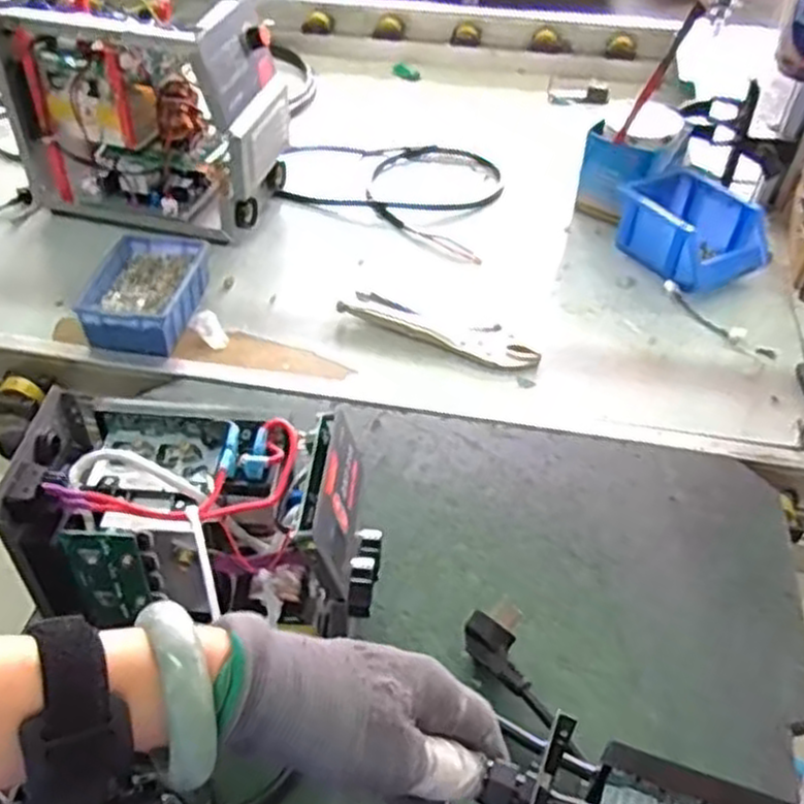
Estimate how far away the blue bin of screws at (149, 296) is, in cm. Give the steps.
Edge pixels: (81, 296), (203, 296)
True size ≈ 12.9 cm
Size in pixels = 203 - 81 = 122 px
Focal length ≈ 800 px
Depth = focal length * true size / size in pixels = 800 * 12.9 / 122 = 84.6 cm
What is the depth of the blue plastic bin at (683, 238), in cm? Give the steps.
Edge pixels: (615, 238), (768, 238)
True size ≈ 17.4 cm
Size in pixels = 768 - 615 = 153 px
Depth = focal length * true size / size in pixels = 800 * 17.4 / 153 = 91.0 cm
